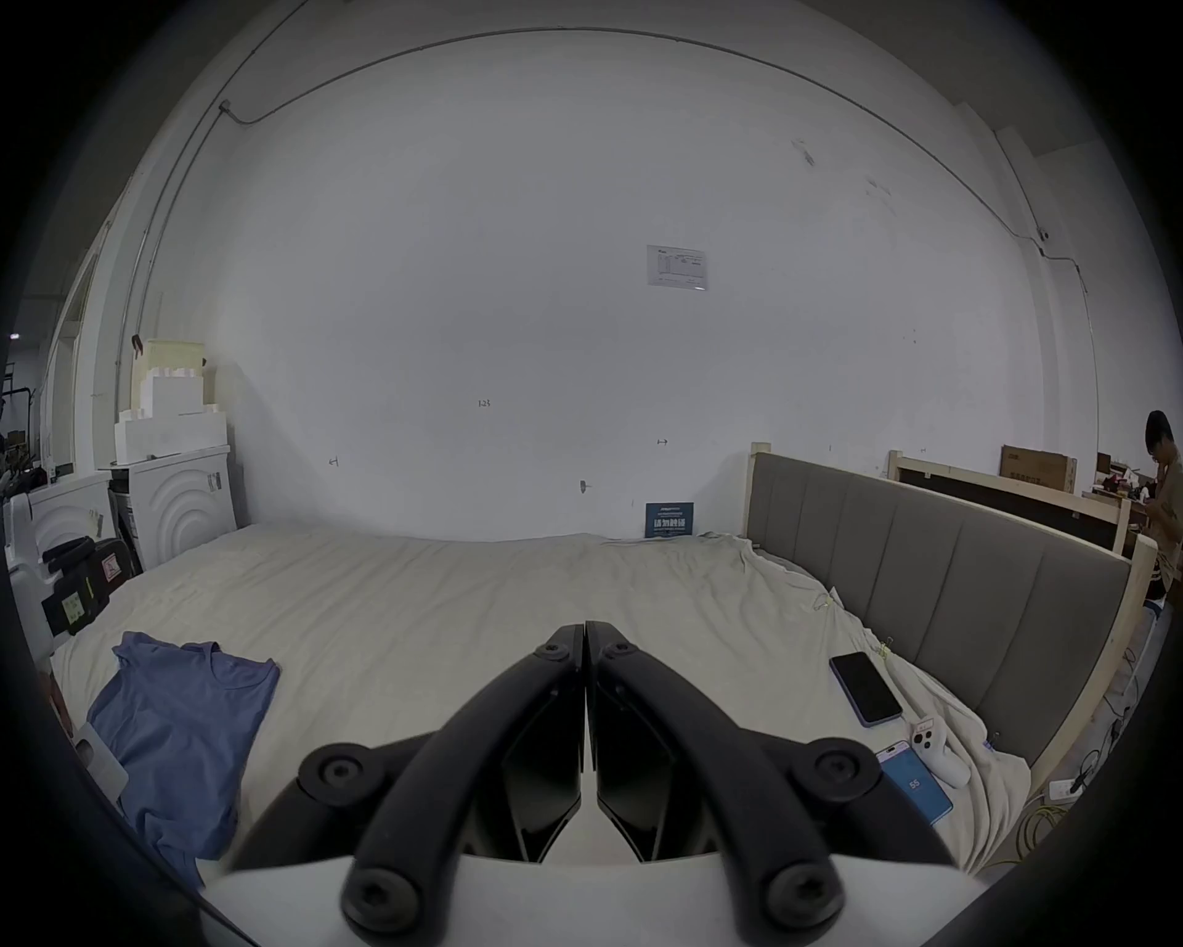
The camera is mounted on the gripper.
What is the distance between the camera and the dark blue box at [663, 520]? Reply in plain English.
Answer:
Approximately 123.9cm.
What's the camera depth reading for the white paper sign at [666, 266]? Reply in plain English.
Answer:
Estimated at 109.3cm.
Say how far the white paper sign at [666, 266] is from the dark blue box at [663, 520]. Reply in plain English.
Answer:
Just about 92.0cm.
